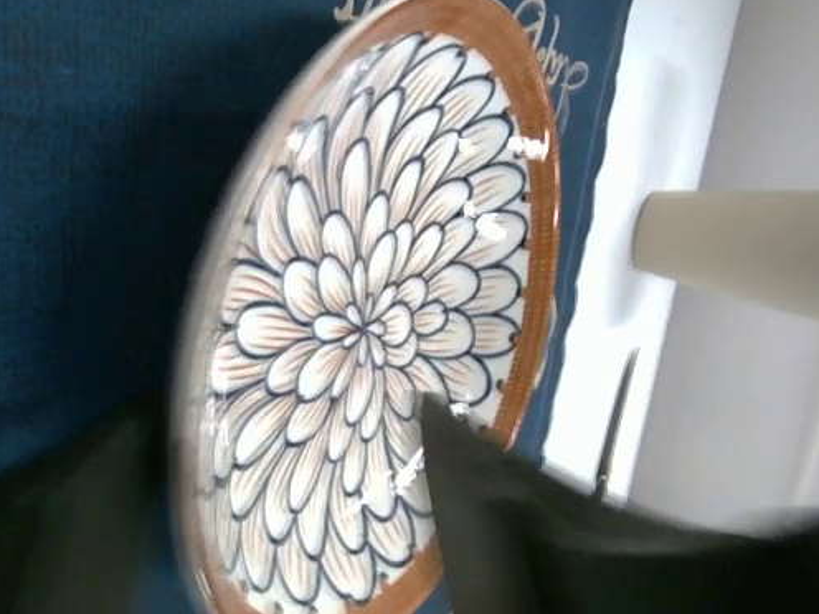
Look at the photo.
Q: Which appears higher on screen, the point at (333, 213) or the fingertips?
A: the point at (333, 213)
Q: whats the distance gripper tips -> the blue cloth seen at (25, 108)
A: 8.4 cm
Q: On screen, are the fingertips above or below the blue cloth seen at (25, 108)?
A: below
